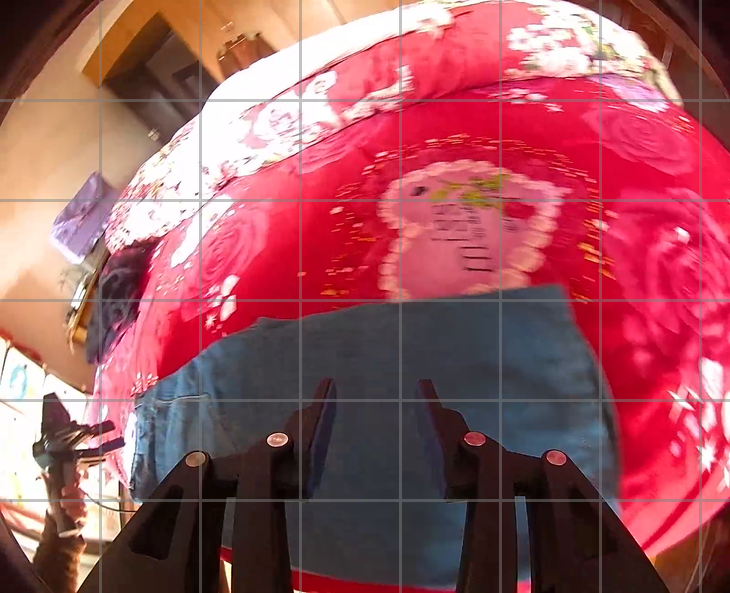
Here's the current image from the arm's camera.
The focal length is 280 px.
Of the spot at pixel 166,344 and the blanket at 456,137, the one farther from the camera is the spot at pixel 166,344.
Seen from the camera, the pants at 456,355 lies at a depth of 202mm.
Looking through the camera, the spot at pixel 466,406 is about 181mm away.
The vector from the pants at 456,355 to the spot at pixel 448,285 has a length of 77mm.
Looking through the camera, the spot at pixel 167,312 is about 478mm away.
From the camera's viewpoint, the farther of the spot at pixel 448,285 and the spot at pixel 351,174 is the spot at pixel 351,174.
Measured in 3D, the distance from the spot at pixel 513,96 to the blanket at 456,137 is 194mm.
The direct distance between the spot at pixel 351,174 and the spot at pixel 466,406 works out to 371mm.
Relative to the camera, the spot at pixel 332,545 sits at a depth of 166mm.
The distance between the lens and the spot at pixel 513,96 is 357mm.
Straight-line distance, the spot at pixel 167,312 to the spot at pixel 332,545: 542mm.
